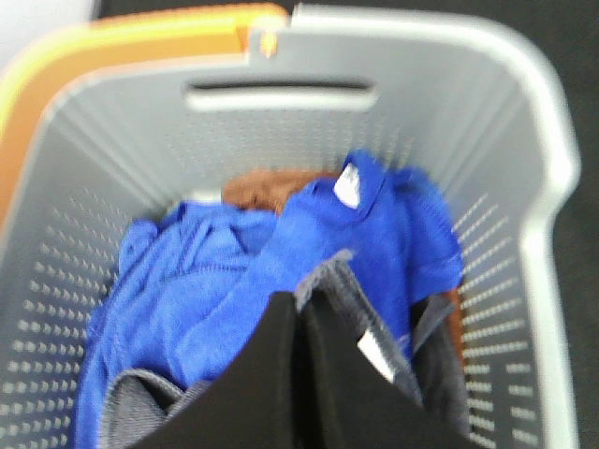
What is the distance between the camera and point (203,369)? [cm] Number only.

27.4

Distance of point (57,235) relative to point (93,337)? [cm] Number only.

7.8

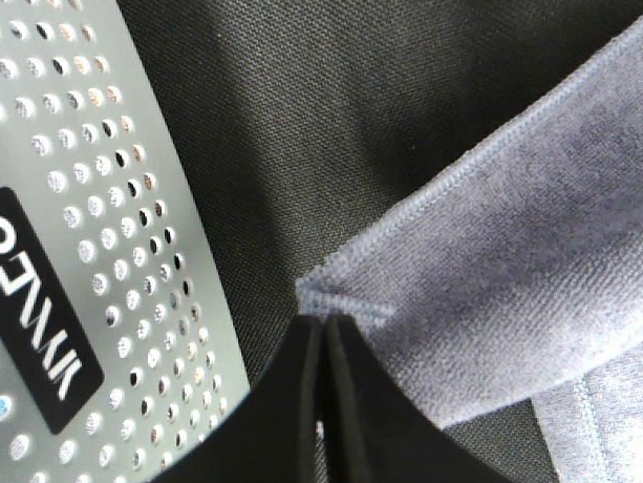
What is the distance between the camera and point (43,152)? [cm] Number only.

13.3

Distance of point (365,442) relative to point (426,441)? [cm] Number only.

0.8

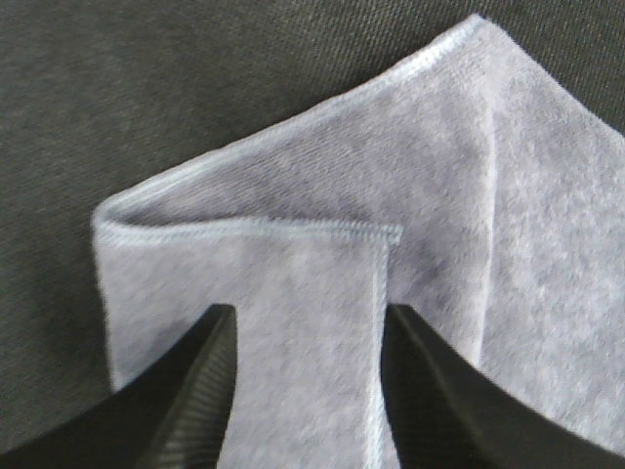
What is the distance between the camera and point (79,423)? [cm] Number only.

6.8

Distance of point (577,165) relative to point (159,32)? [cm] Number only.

15.4

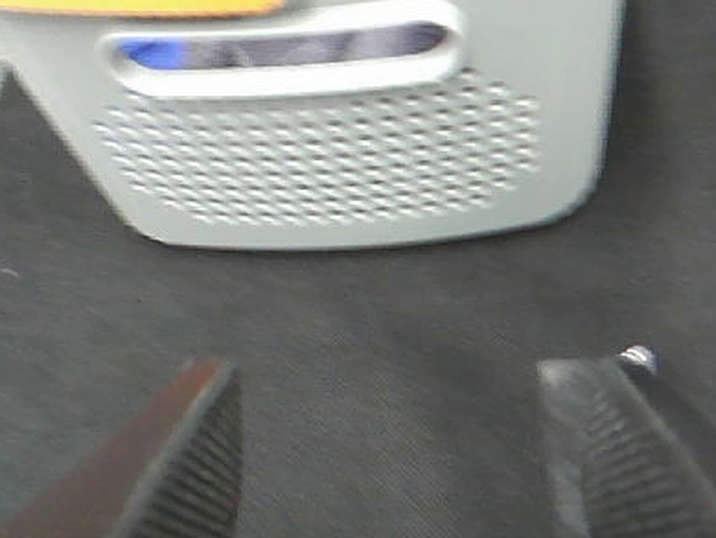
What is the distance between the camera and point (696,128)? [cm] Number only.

42.7

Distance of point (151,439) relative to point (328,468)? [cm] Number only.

28.3

